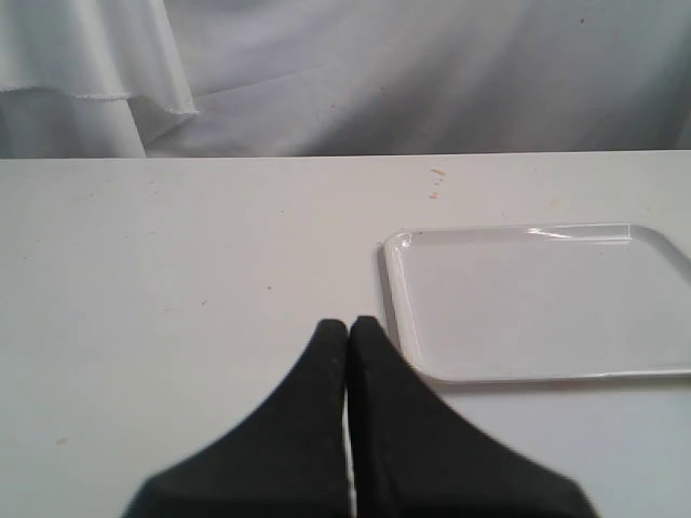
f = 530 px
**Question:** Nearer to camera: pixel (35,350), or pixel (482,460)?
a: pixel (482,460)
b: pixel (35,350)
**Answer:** a

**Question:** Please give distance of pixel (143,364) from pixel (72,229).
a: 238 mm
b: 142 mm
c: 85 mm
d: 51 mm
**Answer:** a

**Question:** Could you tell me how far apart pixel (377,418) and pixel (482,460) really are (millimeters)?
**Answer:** 17 mm

